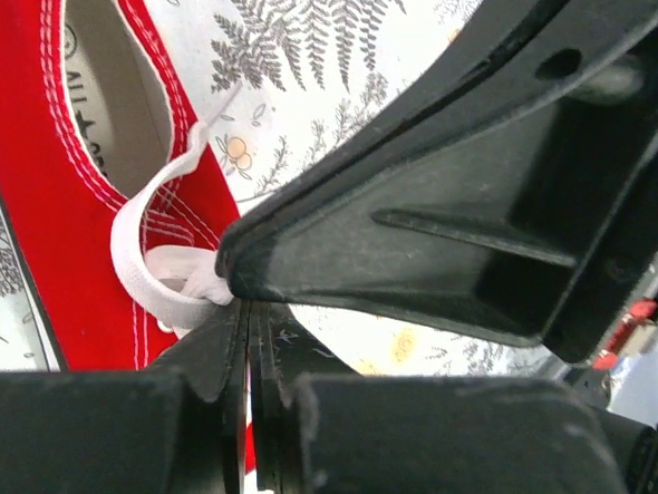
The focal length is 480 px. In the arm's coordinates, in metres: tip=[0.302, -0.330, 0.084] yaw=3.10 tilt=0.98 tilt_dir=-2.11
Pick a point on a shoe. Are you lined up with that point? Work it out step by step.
Shoe: pixel (65, 160)
Where the gripper would land, going straight down: (256, 291)
Offset right in the image ≈ -0.054 m
Offset up in the image ≈ 0.038 m
Image right, in the arm's axes = (cos(yaw), sin(yaw)) = (cos(3.10), sin(3.10)) = (-0.999, 0.042)
Image up, in the arm's axes = (-sin(yaw), cos(yaw)) = (-0.042, -0.999)
Move = offset right × image right + offset up × image up = -0.054 × (-0.999, 0.042) + 0.038 × (-0.042, -0.999) = (0.052, -0.040) m
New position = tip + move = (0.302, -0.330) + (0.052, -0.040) = (0.354, -0.370) m
Distance to move = √(0.052² + (-0.040)²) = 0.066 m
Lined up (within 0.02 m)? 0.066 ≥ 0.02, so no
